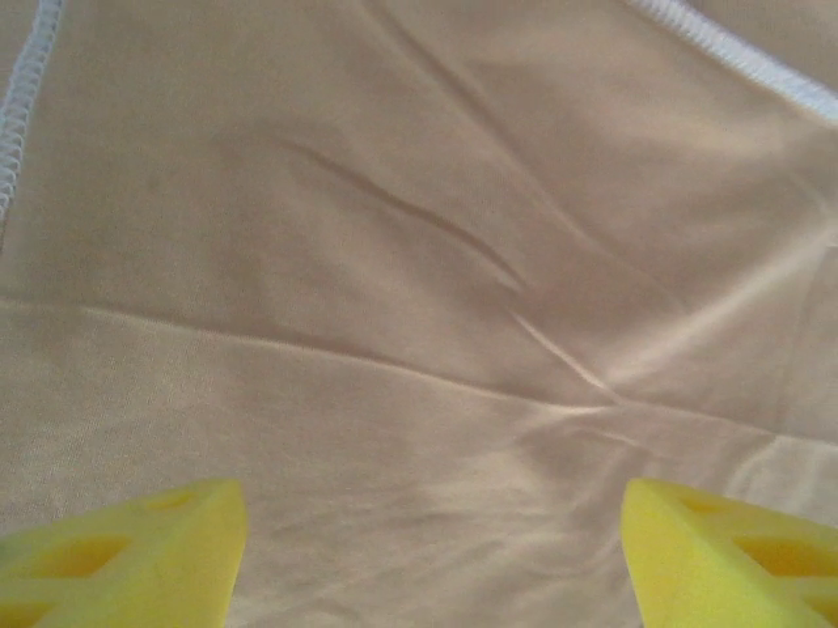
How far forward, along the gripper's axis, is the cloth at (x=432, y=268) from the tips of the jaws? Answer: 0.070 metres forward.
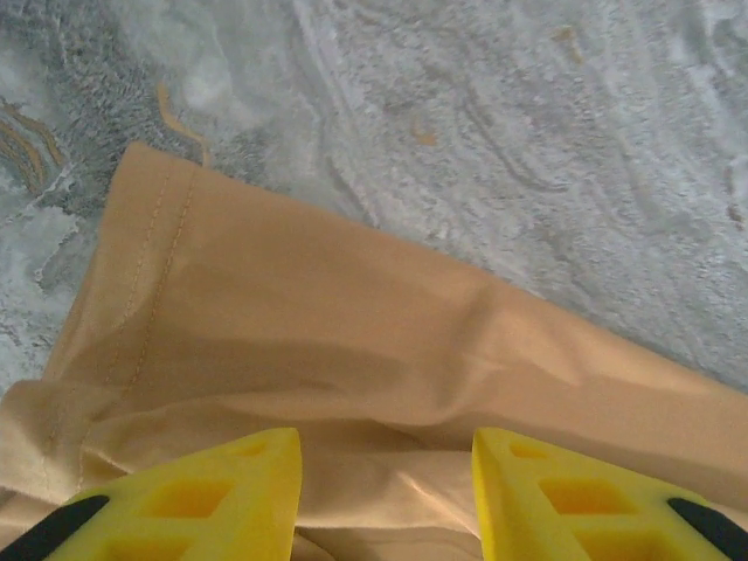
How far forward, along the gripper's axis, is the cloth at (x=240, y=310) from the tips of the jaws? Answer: 0.045 metres forward.
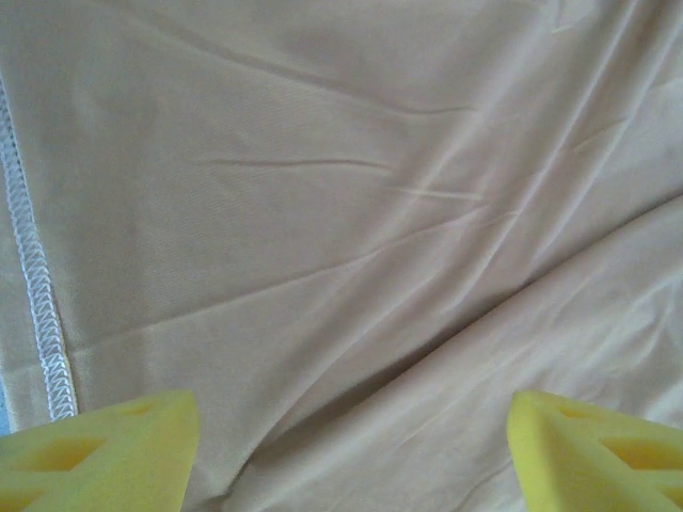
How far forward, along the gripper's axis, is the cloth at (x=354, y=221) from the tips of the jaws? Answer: 0.093 metres forward.
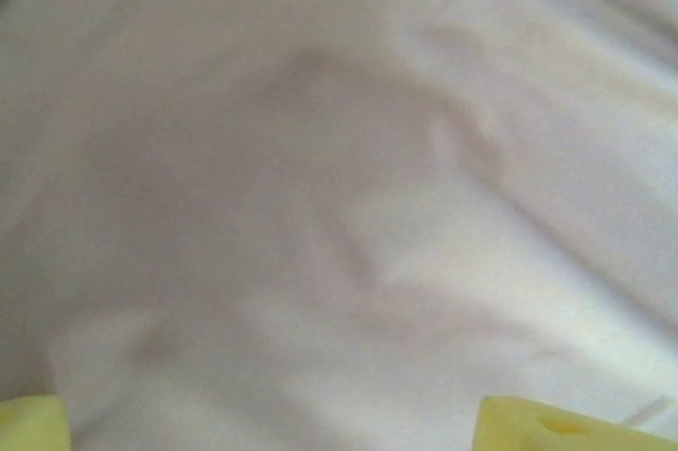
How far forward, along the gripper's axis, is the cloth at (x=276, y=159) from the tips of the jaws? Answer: 0.041 metres forward.
